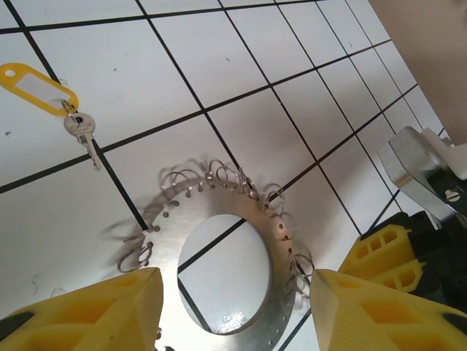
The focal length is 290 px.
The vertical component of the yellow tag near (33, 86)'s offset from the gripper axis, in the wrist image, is 42 millimeters up.
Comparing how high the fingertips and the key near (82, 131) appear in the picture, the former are lower.
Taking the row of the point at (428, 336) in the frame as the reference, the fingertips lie above it.
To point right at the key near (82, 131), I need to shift 105 millimeters left and 12 millimeters up.
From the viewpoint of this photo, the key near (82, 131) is 197 millimeters away.
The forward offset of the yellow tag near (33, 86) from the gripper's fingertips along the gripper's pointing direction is 127 millimeters.
